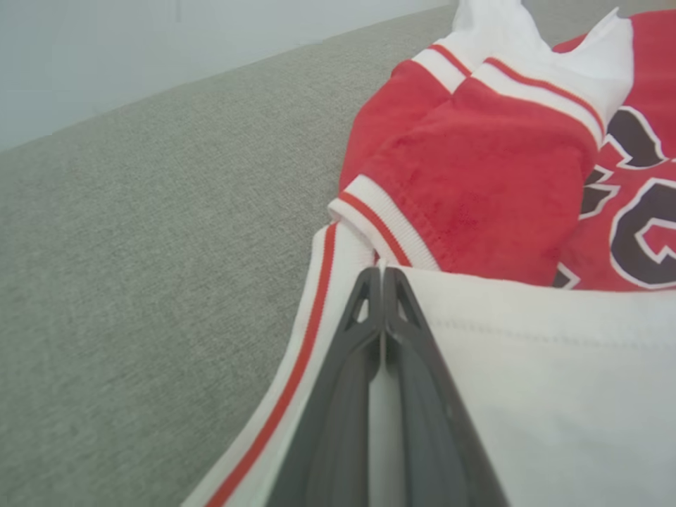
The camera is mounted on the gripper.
[INFO] the surface at (x=51, y=247) ↔ the jersey @ (x=493, y=182) distance: 18 cm.
[INFO] farther item, the jersey @ (x=493, y=182) vs the surface at (x=79, y=182): The surface at (x=79, y=182).
[INFO] the surface at (x=189, y=279) observed depth: 13 cm.
[INFO] the surface at (x=10, y=114) range from camera: 35 cm.
